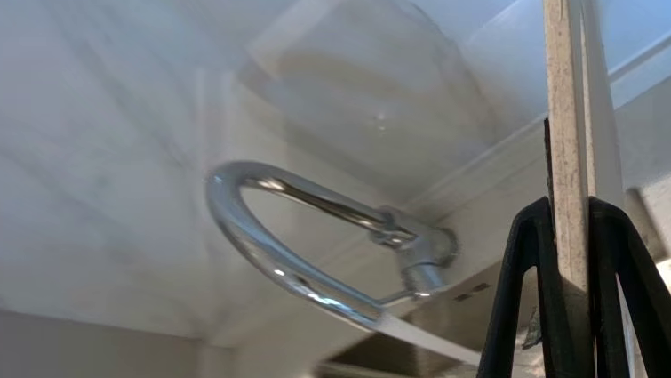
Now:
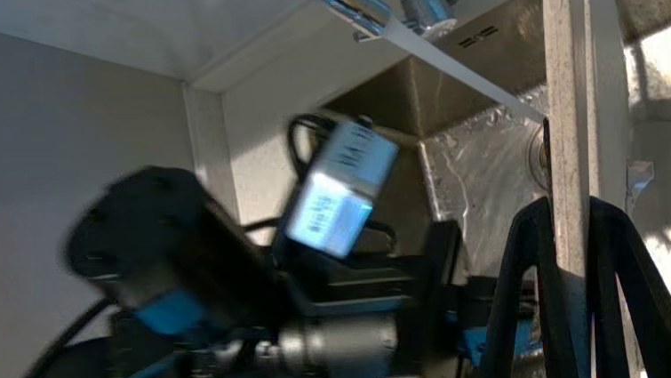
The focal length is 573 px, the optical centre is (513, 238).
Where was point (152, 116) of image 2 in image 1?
[166, 376]
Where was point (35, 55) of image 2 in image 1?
[69, 330]
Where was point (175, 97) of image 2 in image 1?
[191, 355]
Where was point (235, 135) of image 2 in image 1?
out of view
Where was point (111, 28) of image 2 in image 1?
[140, 304]
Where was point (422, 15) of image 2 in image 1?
[419, 283]
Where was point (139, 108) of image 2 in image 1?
[155, 370]
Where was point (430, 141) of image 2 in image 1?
out of view
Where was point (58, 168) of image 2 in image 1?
out of view
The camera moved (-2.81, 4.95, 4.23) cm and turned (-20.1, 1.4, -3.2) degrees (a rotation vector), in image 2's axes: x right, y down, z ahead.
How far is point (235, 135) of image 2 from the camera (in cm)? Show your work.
Same point in image 1: out of view, so can't triangulate
Depth by eye ≈ 88.8 cm
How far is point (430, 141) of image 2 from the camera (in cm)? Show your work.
Same point in image 1: out of view, so can't triangulate
Depth by eye ≈ 96.0 cm
